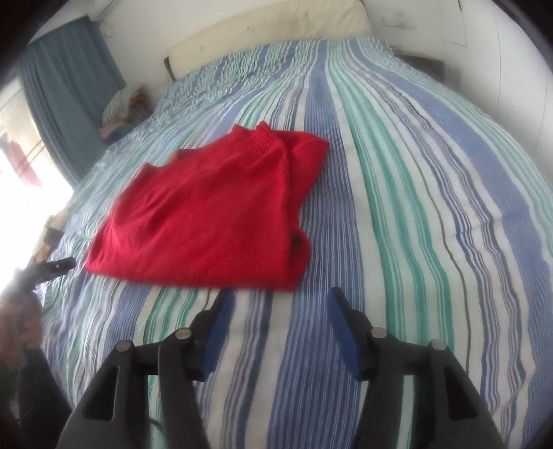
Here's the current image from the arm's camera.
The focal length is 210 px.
Find the bedspread and give the pixel.

(414, 208)

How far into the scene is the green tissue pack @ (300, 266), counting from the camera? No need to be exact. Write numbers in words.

green tissue pack not visible

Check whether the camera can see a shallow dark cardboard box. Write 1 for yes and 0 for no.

0

